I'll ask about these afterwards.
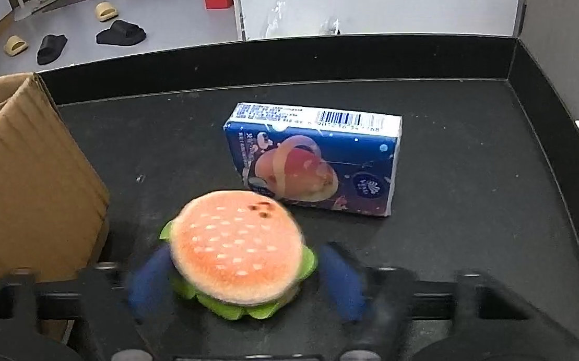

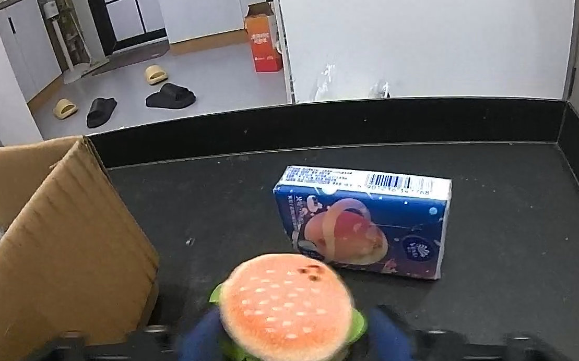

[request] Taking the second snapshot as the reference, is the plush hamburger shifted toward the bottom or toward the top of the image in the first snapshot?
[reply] toward the top
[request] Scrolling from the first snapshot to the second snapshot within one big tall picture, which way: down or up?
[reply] up
